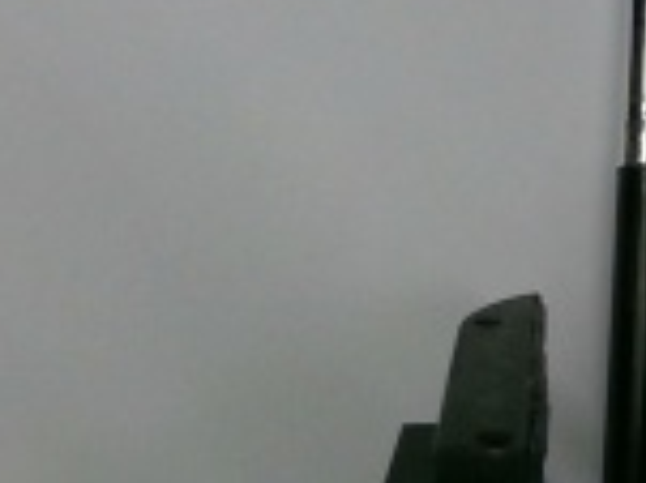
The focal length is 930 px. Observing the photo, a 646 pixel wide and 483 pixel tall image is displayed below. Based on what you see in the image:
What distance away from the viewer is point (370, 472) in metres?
0.120

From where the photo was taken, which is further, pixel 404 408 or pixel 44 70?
pixel 44 70

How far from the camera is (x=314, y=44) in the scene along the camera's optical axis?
135 millimetres

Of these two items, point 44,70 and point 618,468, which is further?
point 44,70

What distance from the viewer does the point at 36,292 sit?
0.451 feet

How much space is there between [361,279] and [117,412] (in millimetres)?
36

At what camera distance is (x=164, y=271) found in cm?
13.3

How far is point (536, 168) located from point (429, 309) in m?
0.024

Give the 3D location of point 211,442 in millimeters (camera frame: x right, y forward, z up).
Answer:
(-14, 126, -26)

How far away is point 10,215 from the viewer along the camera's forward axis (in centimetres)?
14.1

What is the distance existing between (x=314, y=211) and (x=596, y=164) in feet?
0.126

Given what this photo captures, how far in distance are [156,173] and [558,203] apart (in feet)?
0.181

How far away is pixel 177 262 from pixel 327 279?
21 mm

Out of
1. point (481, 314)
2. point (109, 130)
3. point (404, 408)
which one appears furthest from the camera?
point (109, 130)

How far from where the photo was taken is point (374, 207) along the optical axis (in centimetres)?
12.7

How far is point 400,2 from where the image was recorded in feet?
0.436

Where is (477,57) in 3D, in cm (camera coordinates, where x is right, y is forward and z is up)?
(2.1, 12.8, 2.5)

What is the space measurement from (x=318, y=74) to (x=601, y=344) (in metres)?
0.055

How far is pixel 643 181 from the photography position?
11.4cm

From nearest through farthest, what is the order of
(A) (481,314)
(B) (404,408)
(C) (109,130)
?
(A) (481,314), (B) (404,408), (C) (109,130)

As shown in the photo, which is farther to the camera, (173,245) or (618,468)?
(173,245)

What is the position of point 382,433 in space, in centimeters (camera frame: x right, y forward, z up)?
(0.8, 12.0, -2.5)

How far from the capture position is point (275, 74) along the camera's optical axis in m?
0.136
